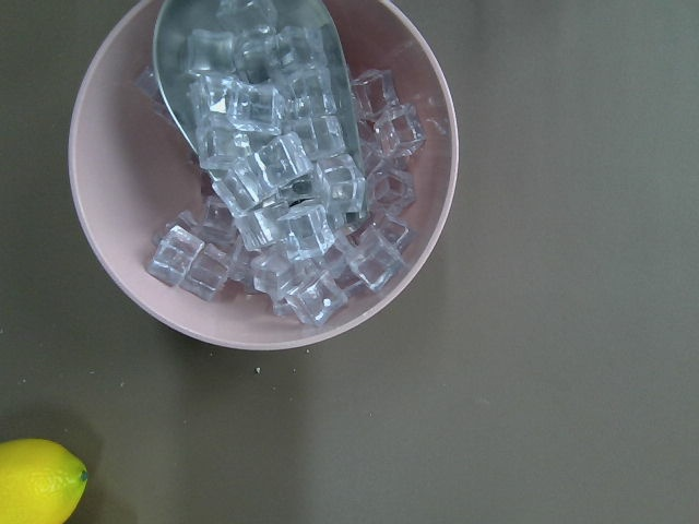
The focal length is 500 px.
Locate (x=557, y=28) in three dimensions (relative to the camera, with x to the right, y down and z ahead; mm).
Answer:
(143, -159, 345)

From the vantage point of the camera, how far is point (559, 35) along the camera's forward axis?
13.58 inches

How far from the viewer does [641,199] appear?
1.122 ft

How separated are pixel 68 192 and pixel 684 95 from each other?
17.15 inches

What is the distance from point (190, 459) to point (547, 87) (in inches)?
14.19

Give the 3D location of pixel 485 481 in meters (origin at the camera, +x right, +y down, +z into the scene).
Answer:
(0.094, 0.153, 0.348)

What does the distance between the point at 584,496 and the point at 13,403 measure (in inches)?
16.16

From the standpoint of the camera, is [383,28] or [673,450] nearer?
[383,28]

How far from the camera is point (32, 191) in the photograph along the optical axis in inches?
14.36

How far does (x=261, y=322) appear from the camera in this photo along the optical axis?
0.960 feet

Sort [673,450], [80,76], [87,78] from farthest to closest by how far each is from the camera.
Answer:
[80,76] → [673,450] → [87,78]

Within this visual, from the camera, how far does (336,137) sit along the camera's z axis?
0.876 ft

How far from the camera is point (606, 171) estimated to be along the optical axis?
343 mm

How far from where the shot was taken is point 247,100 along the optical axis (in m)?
0.27

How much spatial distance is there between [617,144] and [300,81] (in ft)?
0.73

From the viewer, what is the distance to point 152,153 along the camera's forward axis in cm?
31.6

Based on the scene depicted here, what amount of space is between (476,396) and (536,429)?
4.6 centimetres

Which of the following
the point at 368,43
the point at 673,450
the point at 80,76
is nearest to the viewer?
the point at 368,43

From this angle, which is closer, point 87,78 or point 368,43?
point 87,78

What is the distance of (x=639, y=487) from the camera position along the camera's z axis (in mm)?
342

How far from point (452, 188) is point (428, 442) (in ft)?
0.62

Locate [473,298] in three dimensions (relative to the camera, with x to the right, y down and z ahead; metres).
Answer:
(0.085, 0.027, 0.348)

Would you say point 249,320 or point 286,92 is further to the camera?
point 249,320
